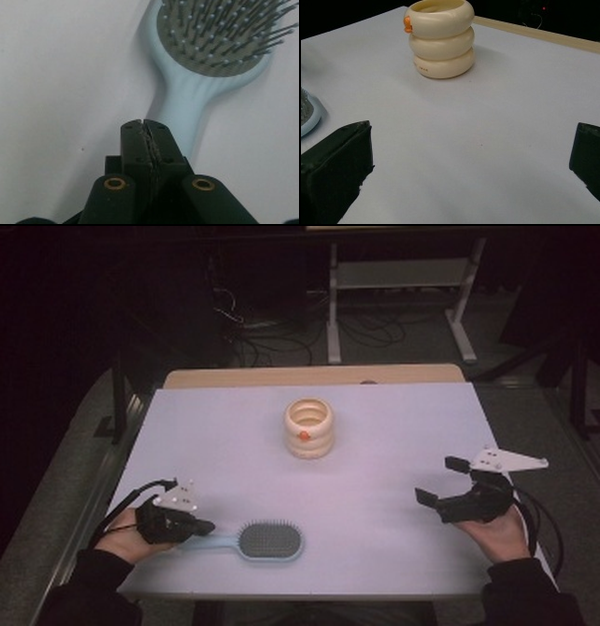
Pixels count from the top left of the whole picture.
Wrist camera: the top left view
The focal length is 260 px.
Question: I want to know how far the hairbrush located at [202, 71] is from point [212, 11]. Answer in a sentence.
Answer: A straight line from the hairbrush located at [202, 71] to point [212, 11] would be 2.5 centimetres long.

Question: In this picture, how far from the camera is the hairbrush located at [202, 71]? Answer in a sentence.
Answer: From the look of it, the hairbrush located at [202, 71] is 12.1 centimetres from the camera.

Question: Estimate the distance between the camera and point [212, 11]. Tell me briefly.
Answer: The z-distance from the camera to point [212, 11] is 11.7 centimetres.

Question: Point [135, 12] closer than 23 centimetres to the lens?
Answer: yes

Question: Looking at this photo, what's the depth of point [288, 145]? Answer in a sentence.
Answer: From where the picture was taken, point [288, 145] is about 15.3 centimetres away.

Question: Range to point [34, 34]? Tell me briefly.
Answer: The depth of point [34, 34] is 16.0 centimetres.

